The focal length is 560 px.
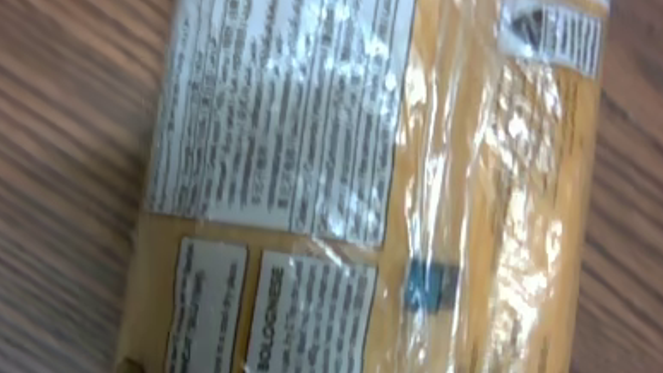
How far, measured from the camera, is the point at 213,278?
0.088 m

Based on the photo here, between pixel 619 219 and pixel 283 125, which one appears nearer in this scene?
pixel 283 125

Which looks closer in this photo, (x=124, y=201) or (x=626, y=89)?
(x=124, y=201)

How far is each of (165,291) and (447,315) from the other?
0.048 m

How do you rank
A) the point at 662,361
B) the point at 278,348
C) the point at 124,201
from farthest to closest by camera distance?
the point at 662,361 > the point at 124,201 > the point at 278,348

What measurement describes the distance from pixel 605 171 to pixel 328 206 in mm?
80

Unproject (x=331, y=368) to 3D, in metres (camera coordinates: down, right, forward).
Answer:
(0.030, 0.000, 0.088)

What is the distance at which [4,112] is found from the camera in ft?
0.359

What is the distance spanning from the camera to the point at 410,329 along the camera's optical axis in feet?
0.302

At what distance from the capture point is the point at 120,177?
0.370 feet

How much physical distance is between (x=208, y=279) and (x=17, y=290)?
1.84 inches

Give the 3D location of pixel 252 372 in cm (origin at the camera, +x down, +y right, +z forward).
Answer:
(3.0, -1.3, 8.7)

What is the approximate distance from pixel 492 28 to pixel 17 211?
9.7 centimetres

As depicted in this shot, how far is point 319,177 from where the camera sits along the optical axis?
90 mm

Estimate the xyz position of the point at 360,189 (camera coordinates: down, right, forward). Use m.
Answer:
(0.001, 0.005, 0.091)

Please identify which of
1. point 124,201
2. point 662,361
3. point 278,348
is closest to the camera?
point 278,348

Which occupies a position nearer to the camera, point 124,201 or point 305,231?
point 305,231

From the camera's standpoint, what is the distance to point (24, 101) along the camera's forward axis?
110 mm

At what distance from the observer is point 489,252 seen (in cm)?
9.8

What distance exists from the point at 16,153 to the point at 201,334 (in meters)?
0.057

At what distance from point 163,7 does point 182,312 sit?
67 mm

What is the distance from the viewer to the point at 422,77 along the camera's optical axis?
9.6 cm

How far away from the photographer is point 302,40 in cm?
9.3
